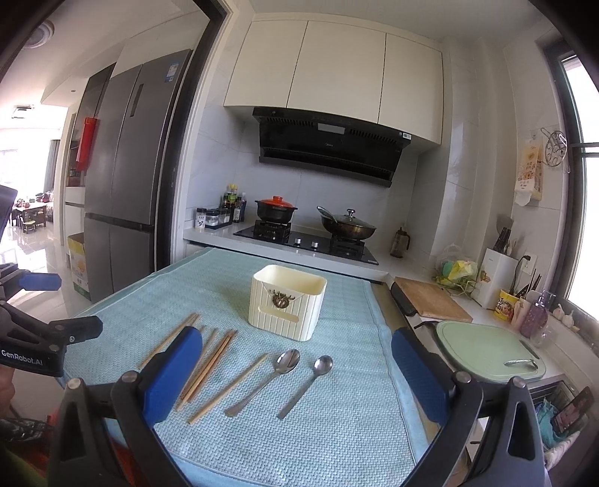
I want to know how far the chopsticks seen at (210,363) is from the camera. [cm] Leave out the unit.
37.4
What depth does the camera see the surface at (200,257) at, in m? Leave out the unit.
0.914
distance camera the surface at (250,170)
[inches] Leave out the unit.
59.7
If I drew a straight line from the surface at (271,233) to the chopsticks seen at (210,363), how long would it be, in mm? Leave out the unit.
958
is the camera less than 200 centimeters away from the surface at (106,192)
yes
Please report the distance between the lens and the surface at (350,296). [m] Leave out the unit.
0.811
